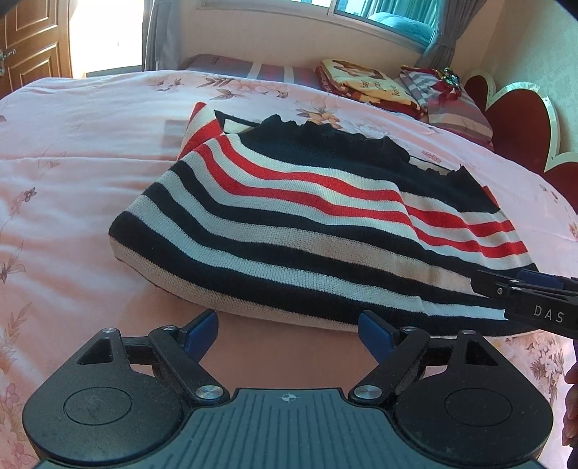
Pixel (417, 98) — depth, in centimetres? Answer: 117.8 cm
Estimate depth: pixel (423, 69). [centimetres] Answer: 124.4 cm
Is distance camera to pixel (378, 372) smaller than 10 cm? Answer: Yes
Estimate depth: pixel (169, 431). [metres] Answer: 0.044 m
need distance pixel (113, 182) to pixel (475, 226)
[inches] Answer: 15.5 in
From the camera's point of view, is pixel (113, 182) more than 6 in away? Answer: Yes
